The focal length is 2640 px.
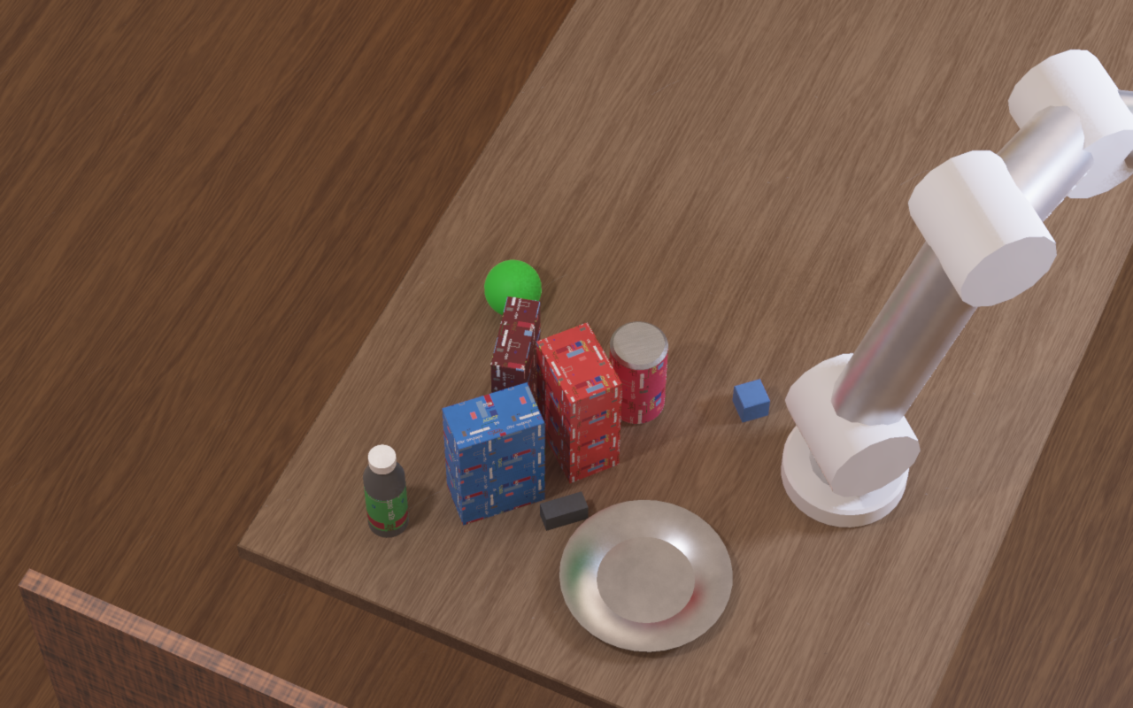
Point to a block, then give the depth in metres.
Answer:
[564, 511], 2.965 metres

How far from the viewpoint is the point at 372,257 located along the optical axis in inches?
169.68

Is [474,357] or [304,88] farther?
[304,88]

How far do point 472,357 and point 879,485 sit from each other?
0.510m

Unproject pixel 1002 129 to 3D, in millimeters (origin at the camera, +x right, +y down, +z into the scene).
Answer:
(546, -281, 3306)

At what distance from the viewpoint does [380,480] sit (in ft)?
9.459

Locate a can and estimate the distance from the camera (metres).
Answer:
[640,370], 2.961 metres

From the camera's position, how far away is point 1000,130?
330.6 centimetres

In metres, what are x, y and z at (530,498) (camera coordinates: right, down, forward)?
(-0.041, 0.164, 2.988)

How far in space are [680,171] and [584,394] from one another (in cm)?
48.7

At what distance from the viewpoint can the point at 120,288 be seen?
4.273m

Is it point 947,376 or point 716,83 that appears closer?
point 947,376

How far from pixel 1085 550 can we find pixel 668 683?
1324 mm

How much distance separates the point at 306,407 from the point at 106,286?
0.409 meters

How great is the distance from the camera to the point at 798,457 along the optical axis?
2.995 m

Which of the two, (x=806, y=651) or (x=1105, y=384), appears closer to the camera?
(x=806, y=651)

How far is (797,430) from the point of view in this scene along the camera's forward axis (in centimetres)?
301.5

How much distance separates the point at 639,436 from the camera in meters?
3.050

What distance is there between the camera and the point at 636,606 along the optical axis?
9.584 feet
